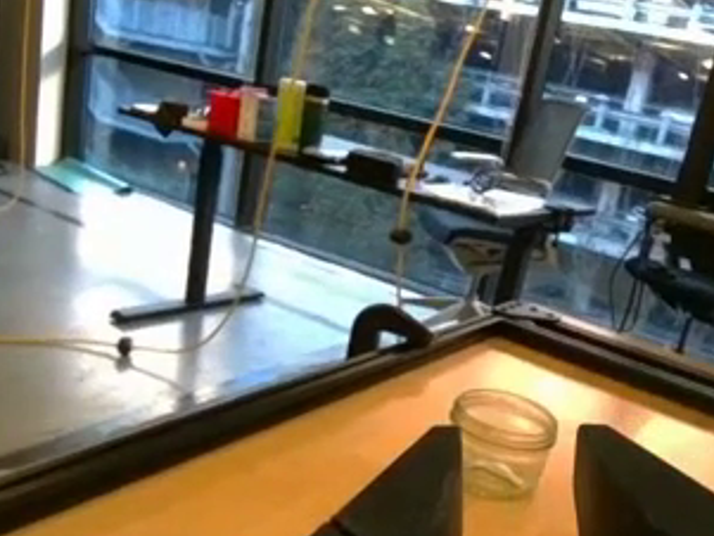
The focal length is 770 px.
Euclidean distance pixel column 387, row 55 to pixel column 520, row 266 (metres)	1.82
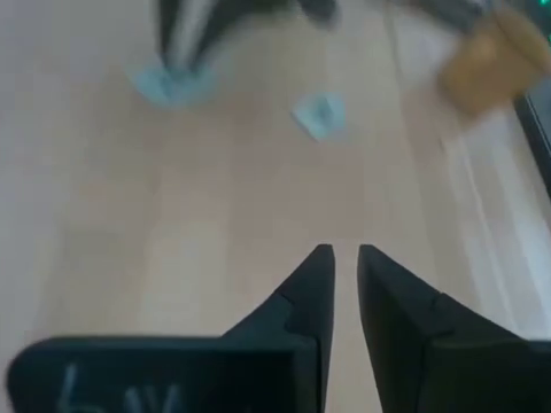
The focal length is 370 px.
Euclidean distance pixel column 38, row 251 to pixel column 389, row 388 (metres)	0.19
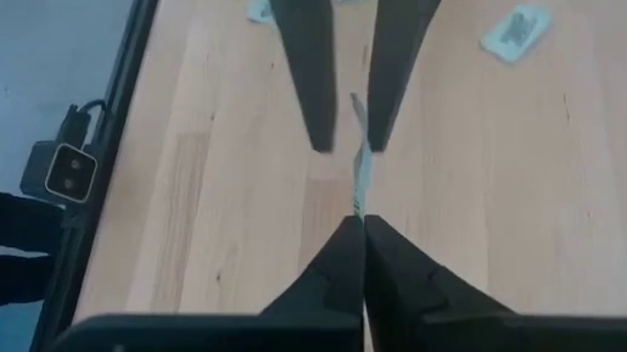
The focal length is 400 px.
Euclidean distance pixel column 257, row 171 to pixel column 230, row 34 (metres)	0.15
